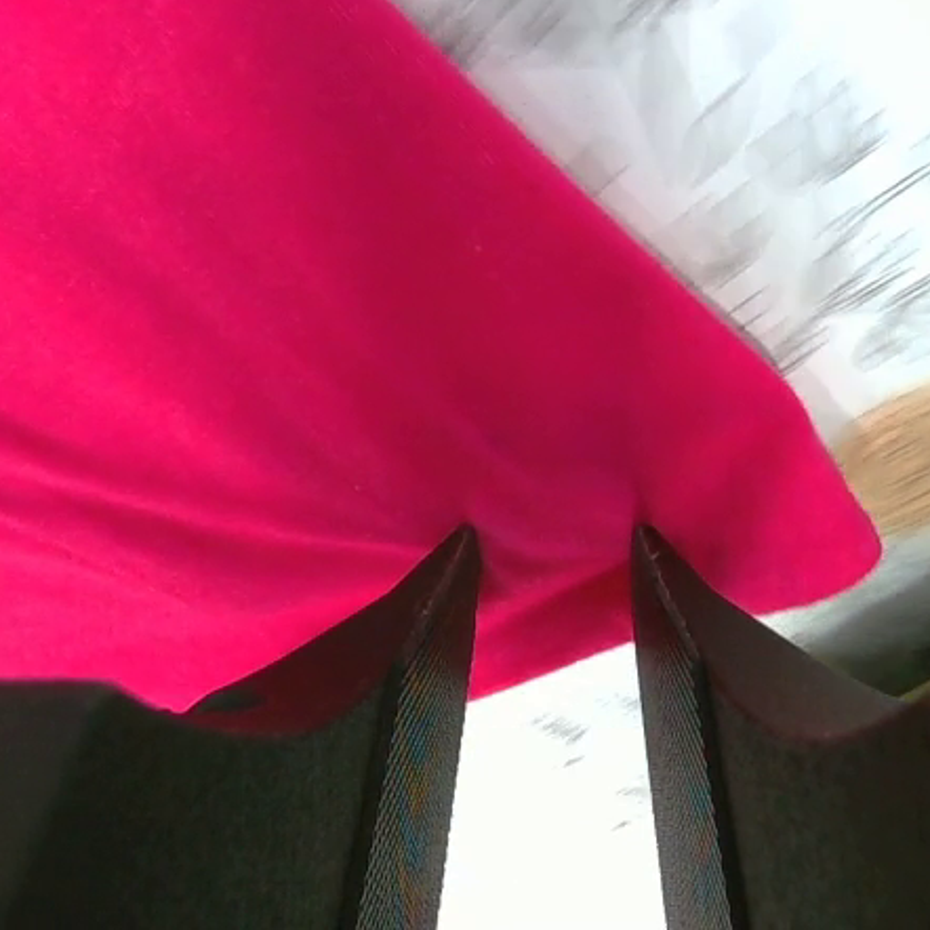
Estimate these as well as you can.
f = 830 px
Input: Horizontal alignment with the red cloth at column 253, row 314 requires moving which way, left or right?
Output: Left, no doubt.
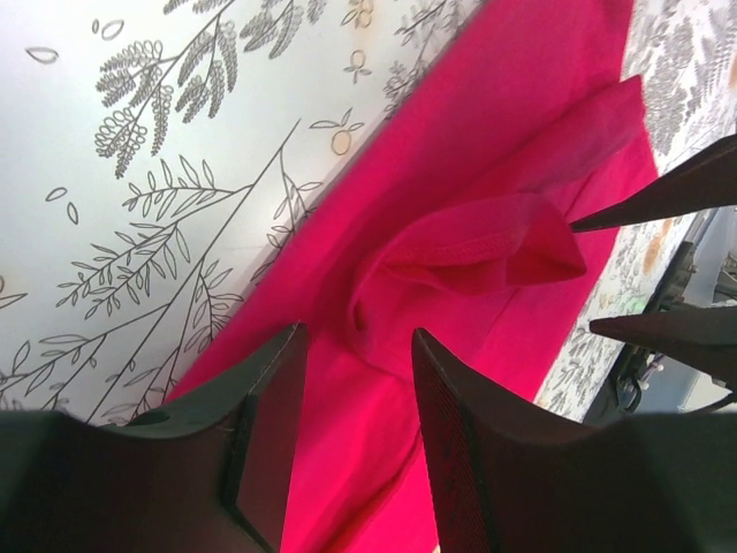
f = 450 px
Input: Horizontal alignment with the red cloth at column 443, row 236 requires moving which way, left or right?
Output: Right, no doubt.
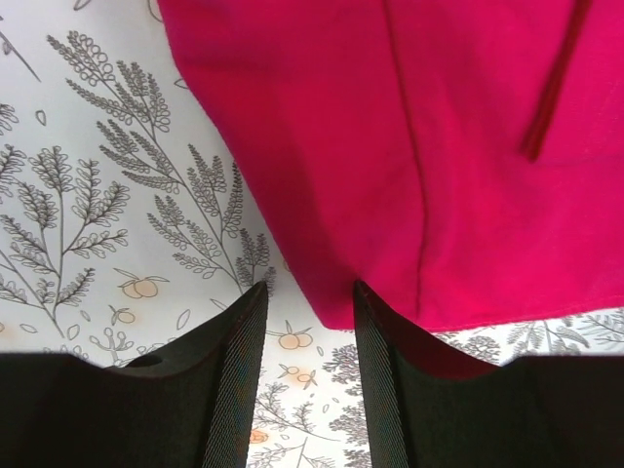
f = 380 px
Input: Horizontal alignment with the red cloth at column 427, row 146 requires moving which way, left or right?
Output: Right, no doubt.
